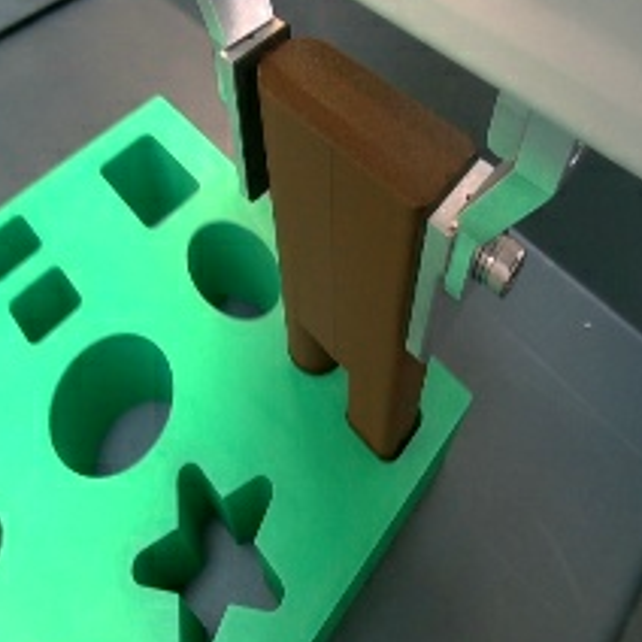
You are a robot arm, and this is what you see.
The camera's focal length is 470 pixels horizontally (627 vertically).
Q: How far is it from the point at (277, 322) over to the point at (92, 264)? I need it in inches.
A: 3.8 inches
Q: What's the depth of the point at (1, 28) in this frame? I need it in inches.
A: 15.7 inches
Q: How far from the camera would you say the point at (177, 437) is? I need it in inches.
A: 7.7 inches
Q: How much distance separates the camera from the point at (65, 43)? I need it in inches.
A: 15.6 inches
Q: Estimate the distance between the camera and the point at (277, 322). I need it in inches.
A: 8.8 inches
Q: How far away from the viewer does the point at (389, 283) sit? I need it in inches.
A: 5.1 inches
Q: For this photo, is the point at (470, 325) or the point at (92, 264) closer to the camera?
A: the point at (92, 264)
